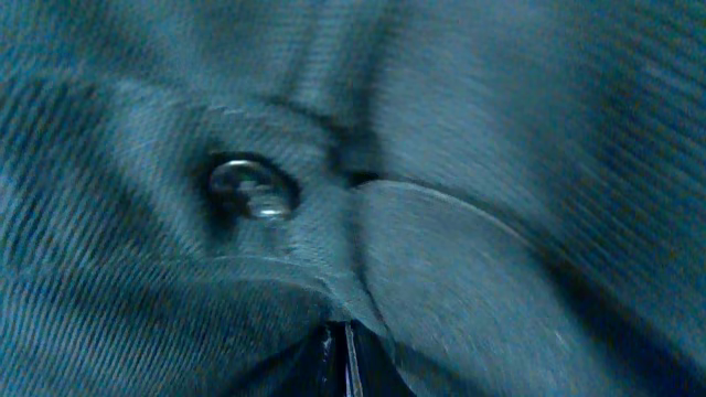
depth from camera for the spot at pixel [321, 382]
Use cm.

It's about 5.9 centimetres away.

